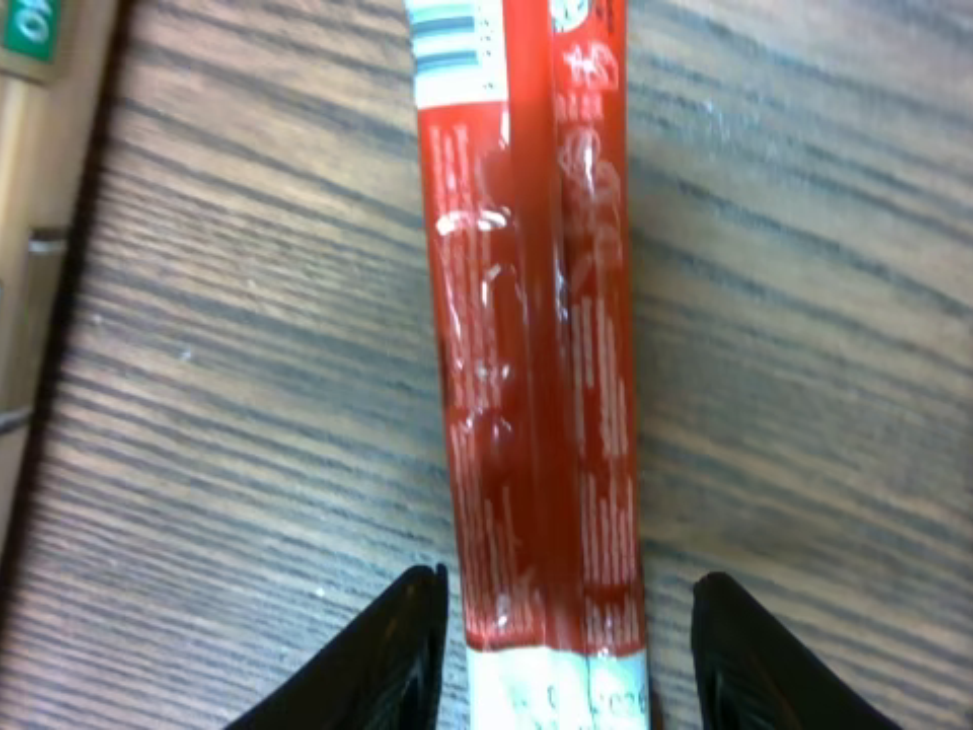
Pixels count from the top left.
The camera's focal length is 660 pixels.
- Is the barcode at (442, 82) sitting left or right of the fingertips? Tell me briefly.
- Left, judging by the image.
- How far ahead along the tool axis is the barcode at (442, 82) from the TCP? Tell me briefly.
- Roughly 1.9 cm ahead of the tips.
- According to the camera on the gripper, do we move up or down to point at the barcode at (442, 82)? Answer in a sentence.
- Shift up.
